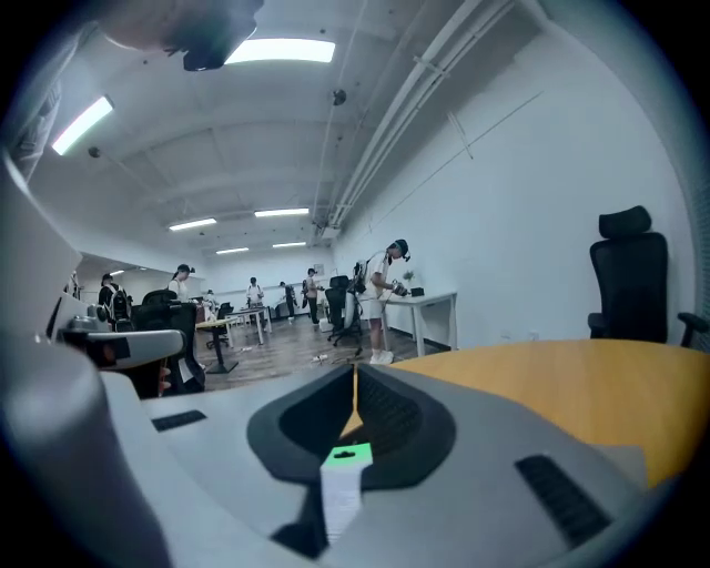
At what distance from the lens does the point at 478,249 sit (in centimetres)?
136.8

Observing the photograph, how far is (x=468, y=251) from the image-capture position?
1.480m

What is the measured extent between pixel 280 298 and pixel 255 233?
256.6 cm

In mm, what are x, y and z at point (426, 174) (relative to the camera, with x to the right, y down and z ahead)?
(913, -1355, 1821)

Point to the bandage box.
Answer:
[341,488]

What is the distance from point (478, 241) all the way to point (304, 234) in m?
5.561

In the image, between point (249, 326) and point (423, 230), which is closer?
point (423, 230)

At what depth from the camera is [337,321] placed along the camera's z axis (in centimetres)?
287.5

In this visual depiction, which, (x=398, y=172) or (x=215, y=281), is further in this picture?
(x=215, y=281)

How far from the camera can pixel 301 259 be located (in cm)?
581.5

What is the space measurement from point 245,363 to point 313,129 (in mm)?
4086

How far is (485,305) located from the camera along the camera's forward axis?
1.359 meters

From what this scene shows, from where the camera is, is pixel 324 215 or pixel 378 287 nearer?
pixel 378 287

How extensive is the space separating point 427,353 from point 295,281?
4953 millimetres

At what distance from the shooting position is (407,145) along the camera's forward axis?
6.579 feet

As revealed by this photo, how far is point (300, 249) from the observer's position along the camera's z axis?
19.127 feet

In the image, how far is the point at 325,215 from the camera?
5.303 meters

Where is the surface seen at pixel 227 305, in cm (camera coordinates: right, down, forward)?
(-330.4, 63.4, 375.1)
